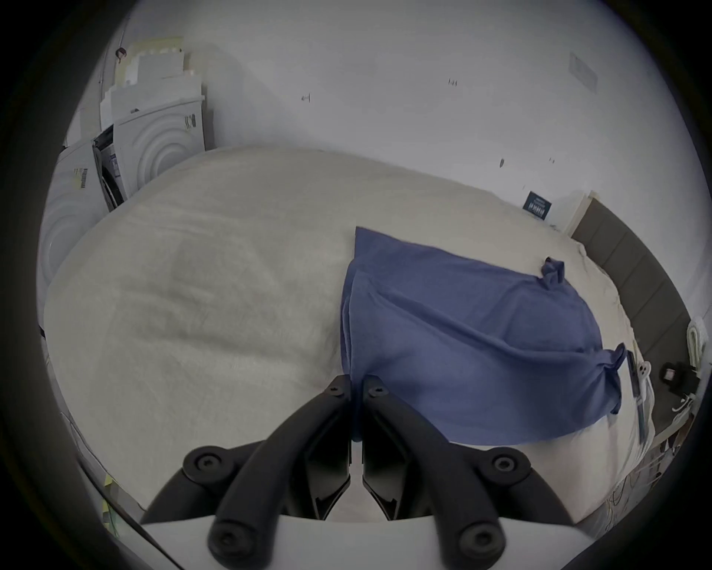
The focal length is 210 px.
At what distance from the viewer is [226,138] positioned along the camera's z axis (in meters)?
0.889

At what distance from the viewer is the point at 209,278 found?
9.90 inches

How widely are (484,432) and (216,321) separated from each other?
0.331 meters

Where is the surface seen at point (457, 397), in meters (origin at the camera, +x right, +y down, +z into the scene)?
(0.110, 0.122, 0.191)

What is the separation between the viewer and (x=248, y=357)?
19.4cm

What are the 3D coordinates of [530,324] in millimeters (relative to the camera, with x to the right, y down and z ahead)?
(291, 65, 270)

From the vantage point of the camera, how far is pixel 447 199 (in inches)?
23.30

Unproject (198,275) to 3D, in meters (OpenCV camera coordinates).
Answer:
(-0.229, -0.014, 0.250)

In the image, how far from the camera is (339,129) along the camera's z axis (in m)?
0.815

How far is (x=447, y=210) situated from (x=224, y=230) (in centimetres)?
53.7

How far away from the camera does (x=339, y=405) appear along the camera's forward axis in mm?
80

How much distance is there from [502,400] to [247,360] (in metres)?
0.296

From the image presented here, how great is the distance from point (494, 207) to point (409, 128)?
19.86 inches

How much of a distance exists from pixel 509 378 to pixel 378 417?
9.59 inches

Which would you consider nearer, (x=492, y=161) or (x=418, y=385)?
(x=418, y=385)

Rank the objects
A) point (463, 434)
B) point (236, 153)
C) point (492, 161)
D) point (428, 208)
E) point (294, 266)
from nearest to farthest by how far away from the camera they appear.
point (463, 434), point (294, 266), point (428, 208), point (236, 153), point (492, 161)

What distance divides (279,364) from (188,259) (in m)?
0.238

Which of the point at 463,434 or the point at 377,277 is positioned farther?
the point at 377,277

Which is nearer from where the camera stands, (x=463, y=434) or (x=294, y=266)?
(x=463, y=434)

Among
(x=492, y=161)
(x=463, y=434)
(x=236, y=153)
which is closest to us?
(x=463, y=434)

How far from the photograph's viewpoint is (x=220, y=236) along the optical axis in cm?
31.2

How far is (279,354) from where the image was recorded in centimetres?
20.3

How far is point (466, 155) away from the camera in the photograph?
771mm
